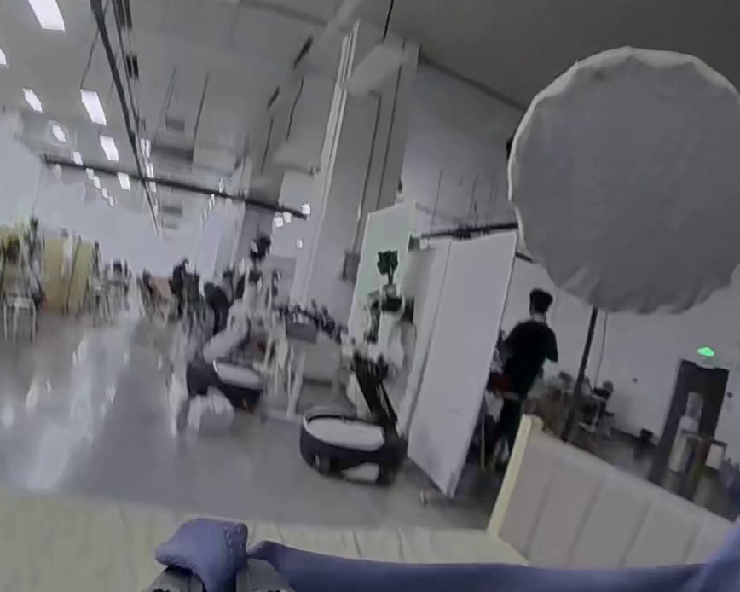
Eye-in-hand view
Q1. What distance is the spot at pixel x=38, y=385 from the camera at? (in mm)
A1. approximately 3154 mm

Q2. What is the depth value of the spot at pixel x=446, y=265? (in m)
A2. approximately 4.023 m

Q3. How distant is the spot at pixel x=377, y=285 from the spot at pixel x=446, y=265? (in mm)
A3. approximately 960 mm

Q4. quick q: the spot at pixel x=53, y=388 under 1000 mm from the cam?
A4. no

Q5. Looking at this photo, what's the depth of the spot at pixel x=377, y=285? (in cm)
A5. approximately 328.0 cm

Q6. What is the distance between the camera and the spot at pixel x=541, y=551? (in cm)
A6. approximately 123.5 cm

